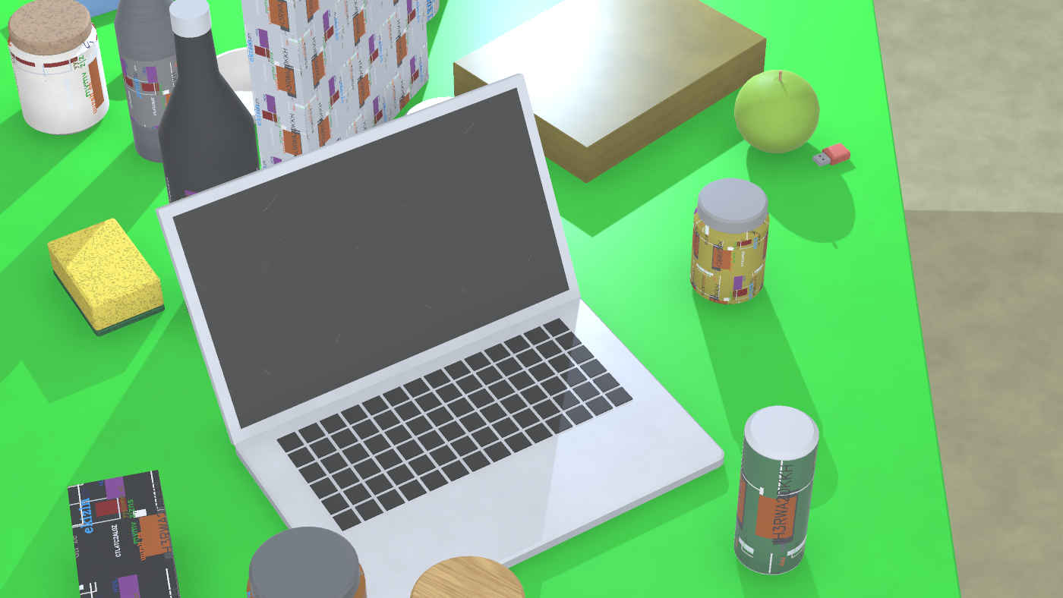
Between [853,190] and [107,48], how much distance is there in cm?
74.1

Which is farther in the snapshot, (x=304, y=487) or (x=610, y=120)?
(x=610, y=120)

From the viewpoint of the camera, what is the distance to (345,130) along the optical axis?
6.163 feet

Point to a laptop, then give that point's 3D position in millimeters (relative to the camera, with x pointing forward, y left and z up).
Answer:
(422,345), at (1702, 89, -38)

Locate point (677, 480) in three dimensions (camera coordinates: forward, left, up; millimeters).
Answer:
(1613, -113, -141)

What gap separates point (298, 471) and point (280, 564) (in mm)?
244

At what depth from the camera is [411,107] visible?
1.976 meters

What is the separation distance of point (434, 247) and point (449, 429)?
0.152m

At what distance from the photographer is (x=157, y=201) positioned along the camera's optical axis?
6.158ft

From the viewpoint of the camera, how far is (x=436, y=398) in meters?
1.675

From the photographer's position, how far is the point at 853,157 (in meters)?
1.917

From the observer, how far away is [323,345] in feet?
5.450

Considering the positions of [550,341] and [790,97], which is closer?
[550,341]

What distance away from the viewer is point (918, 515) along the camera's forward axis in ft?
5.245

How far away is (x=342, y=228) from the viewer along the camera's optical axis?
1650 mm

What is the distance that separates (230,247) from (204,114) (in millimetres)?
105

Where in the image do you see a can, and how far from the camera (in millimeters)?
[775, 489], 1487 millimeters

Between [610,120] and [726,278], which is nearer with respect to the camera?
[726,278]

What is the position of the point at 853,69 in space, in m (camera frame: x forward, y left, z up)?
(2.016, -0.311, 0.222)
